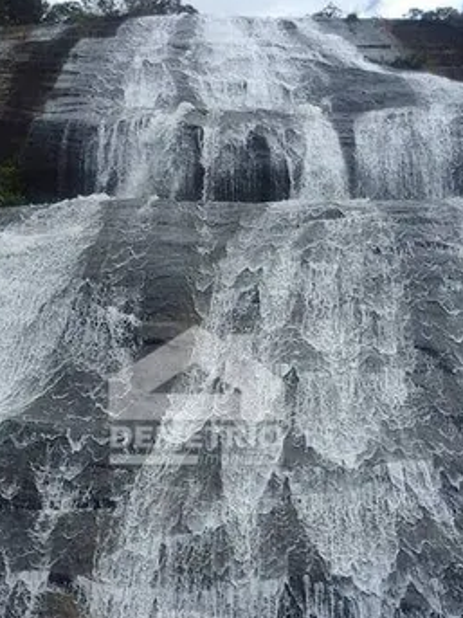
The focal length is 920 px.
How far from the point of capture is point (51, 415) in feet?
33.2

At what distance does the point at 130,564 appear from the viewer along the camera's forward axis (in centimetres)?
863

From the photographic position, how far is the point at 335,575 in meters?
8.49

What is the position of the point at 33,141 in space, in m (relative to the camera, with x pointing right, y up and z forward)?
(-3.90, 3.29, 18.06)

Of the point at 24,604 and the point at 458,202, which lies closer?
the point at 24,604

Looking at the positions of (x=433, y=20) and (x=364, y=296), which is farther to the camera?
(x=433, y=20)

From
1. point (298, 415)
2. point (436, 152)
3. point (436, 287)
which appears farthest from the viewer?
point (436, 152)

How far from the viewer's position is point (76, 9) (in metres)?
34.1

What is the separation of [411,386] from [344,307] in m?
1.67

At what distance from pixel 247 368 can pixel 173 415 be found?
3.87 ft

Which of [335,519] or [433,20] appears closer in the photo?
[335,519]

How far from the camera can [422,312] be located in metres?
11.8

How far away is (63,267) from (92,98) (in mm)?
8057

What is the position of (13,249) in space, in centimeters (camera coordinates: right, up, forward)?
(-314, 86, 1309)

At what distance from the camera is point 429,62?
25.4m

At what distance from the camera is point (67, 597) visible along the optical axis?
27.2 ft

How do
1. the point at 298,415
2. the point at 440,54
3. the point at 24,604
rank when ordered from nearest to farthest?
the point at 24,604 → the point at 298,415 → the point at 440,54

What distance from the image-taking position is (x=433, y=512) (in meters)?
9.17

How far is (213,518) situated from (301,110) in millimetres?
11521

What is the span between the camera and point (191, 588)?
8.45 meters

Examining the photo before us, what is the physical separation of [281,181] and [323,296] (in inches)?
206

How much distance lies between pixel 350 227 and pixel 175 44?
1338cm

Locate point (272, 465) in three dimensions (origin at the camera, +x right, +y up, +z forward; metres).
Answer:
(0.43, -1.64, 9.60)
